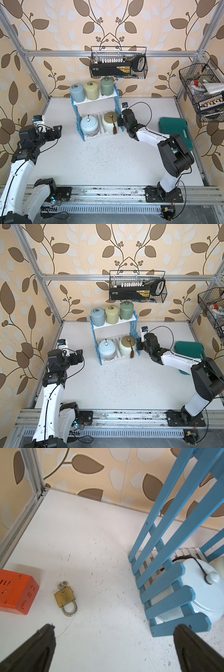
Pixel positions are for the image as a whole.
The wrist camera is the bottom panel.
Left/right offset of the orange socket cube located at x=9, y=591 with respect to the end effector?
7 inches left
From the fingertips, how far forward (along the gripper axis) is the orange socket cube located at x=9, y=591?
~4 inches
